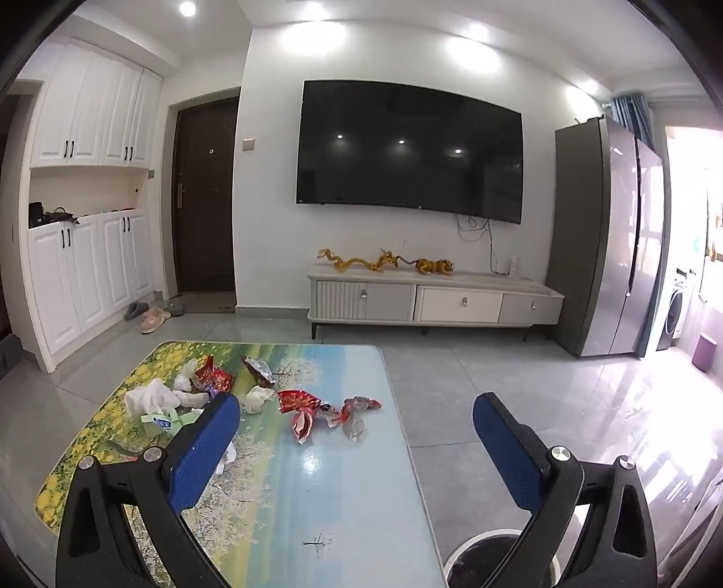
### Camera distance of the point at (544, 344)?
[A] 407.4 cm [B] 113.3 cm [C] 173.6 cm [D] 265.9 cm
C

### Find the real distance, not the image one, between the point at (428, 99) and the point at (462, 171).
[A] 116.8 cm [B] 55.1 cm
B

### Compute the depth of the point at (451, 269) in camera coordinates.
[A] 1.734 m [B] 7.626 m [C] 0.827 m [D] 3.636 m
A

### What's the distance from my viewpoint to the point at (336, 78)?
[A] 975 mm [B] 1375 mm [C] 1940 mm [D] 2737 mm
B

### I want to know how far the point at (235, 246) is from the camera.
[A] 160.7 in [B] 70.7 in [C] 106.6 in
B

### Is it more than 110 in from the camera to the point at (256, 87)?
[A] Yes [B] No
B

